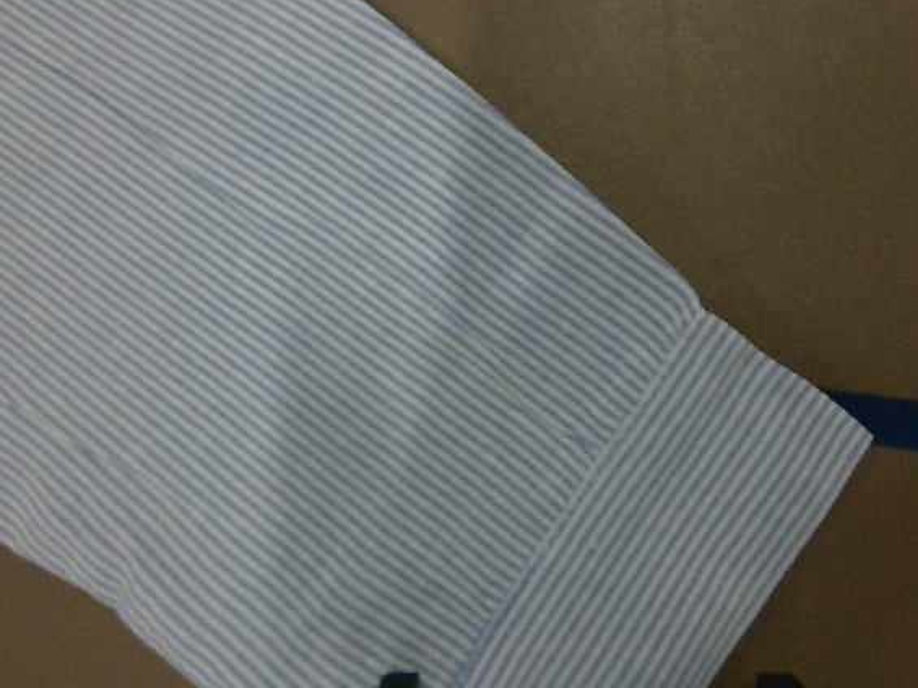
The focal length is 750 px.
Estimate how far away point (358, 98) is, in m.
0.163
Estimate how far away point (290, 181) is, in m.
0.164
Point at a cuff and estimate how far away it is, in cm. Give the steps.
Location: (701, 524)
Opposite edges: (576, 493), (754, 614)
Size in the image = √((754 − 576)² + (614 − 493)²) = 215 px
True size ≈ 4.3 cm
Distance = focal length × true size ÷ size in the image = 750 × 4.3 ÷ 215 = 15.0 cm
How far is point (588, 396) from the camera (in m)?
0.156
